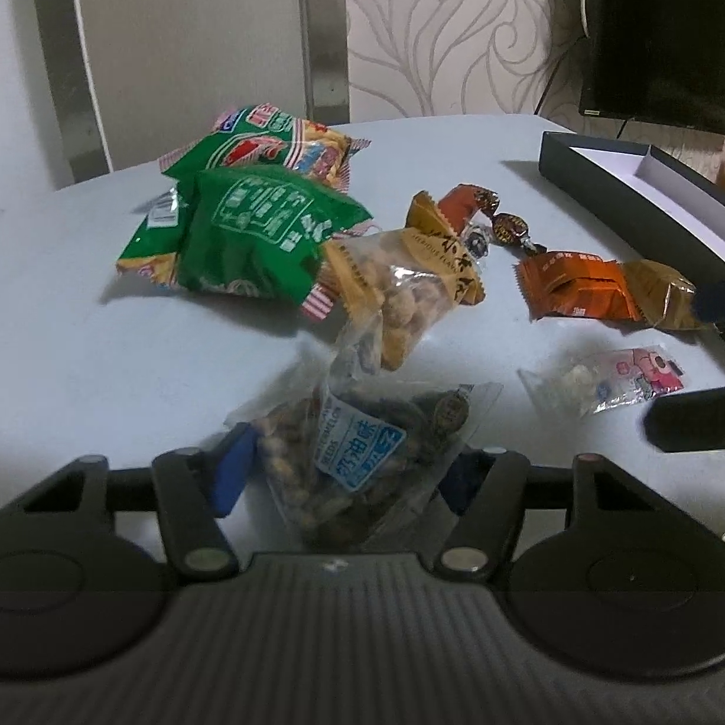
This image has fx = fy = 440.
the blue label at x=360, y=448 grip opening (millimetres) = 21
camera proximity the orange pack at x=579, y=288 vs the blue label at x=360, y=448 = blue label
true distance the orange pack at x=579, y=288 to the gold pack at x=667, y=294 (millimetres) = 55
